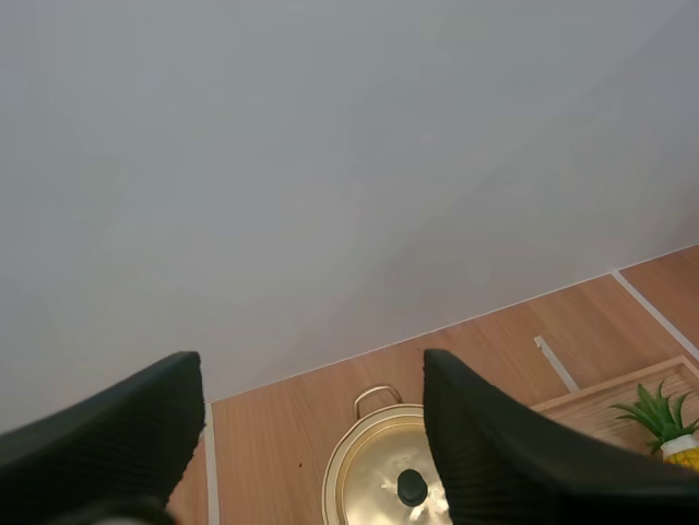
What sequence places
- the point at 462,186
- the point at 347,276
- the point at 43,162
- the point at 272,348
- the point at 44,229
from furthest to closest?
the point at 272,348, the point at 347,276, the point at 462,186, the point at 44,229, the point at 43,162

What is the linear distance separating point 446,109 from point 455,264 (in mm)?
210

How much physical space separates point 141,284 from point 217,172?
142 mm

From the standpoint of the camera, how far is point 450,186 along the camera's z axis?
40.1 cm

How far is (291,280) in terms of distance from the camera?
17.24 inches

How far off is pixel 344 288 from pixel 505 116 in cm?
23.6

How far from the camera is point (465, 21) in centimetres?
28.7

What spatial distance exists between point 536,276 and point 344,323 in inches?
10.62

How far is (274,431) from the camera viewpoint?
1.748 feet

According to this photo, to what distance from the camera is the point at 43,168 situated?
0.28 meters

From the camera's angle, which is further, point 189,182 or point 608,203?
point 608,203

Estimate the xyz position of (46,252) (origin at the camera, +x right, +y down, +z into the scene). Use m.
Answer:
(-0.245, -0.007, 0.331)

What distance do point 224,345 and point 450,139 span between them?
13.05 inches

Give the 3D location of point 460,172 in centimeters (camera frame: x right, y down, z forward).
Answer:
(9.5, -8.2, 39.2)

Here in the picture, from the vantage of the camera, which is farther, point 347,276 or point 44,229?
point 347,276

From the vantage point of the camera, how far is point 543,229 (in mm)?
498

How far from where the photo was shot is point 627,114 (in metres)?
0.40

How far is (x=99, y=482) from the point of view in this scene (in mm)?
73

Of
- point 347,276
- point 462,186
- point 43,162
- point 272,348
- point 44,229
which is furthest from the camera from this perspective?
point 272,348

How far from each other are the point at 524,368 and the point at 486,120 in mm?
337

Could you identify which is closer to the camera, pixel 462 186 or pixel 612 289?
pixel 462 186

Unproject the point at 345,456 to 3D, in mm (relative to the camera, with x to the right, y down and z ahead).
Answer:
(-12, 197, 426)

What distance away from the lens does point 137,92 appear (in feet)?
0.87
